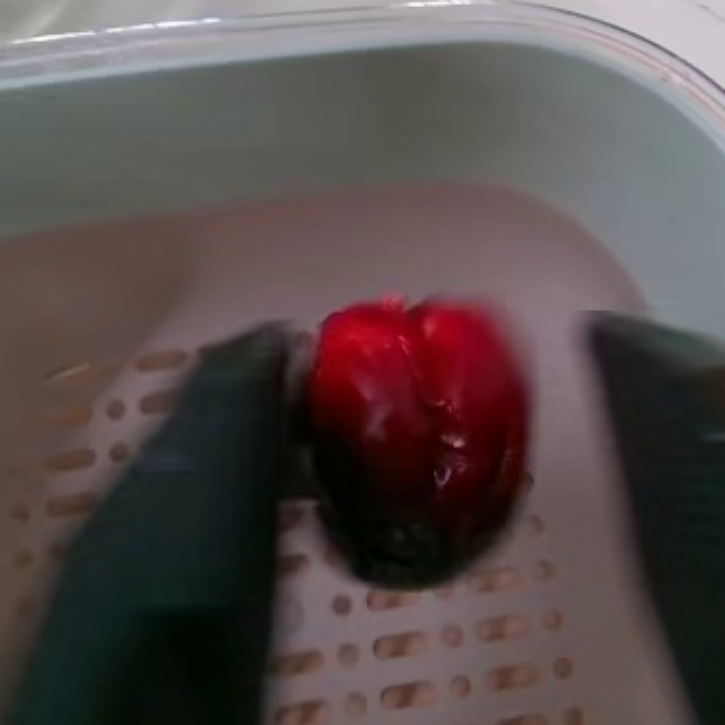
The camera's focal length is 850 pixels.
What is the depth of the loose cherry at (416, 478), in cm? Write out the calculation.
True span ≈ 2.9 cm
Endpoints: (416, 302), (416, 584)
Apparent span = 584 - 302 = 282 px
Depth = focal length × true span / apparent span = 850 × 2.9 / 282 = 8.7 cm
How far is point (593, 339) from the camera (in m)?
0.09
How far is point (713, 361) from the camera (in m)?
0.08
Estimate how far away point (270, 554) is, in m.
0.07
